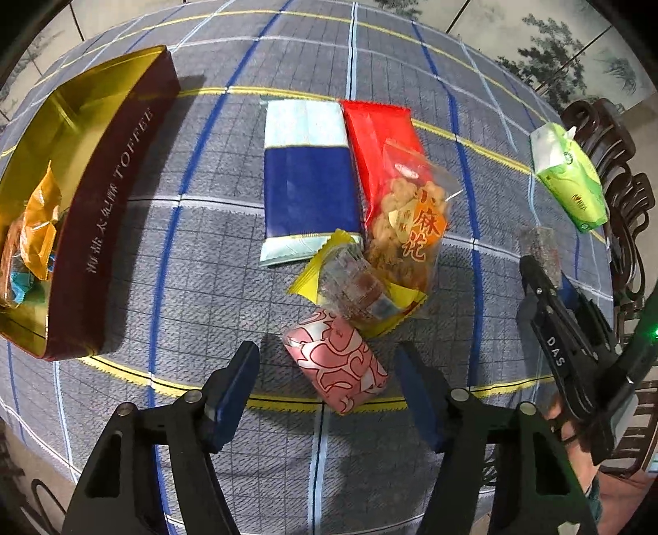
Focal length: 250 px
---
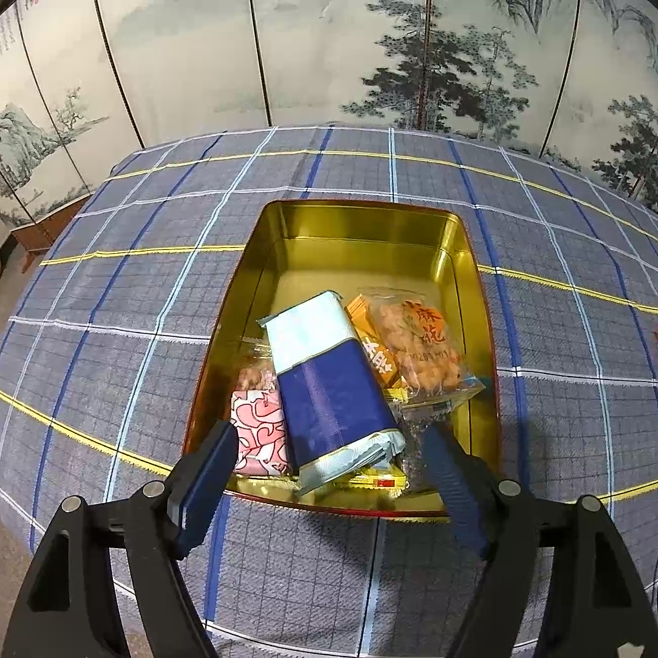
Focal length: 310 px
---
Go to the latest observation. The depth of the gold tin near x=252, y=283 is 24 cm.
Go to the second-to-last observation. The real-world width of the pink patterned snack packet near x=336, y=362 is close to 3 cm.
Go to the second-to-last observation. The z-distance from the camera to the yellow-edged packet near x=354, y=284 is 11 cm.
